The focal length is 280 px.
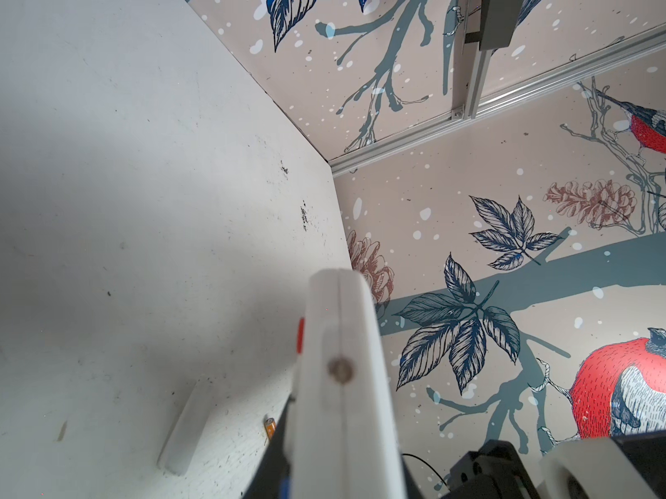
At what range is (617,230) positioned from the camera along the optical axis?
0.65 meters

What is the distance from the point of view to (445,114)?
79.2 centimetres

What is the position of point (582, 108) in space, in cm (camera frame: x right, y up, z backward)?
(62.2, 32.8, -70.0)

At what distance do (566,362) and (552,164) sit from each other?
44.6 cm

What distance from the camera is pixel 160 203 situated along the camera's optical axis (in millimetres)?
241

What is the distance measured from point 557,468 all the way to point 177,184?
0.32m

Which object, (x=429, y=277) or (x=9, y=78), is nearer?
(x=9, y=78)

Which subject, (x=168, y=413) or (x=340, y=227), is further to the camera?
(x=340, y=227)

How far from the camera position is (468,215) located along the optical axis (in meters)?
0.76

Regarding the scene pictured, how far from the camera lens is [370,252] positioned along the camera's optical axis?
2.796 ft

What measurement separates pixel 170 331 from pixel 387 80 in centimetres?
64.3

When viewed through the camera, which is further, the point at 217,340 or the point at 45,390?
the point at 217,340

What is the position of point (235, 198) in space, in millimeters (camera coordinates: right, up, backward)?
(-122, 59, -349)

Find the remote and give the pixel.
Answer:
(343, 367)

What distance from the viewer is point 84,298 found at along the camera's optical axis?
6.75 inches

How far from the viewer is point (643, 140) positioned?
2.129 ft

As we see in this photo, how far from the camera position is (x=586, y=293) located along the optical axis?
2.142ft

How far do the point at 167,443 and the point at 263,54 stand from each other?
21.50 inches
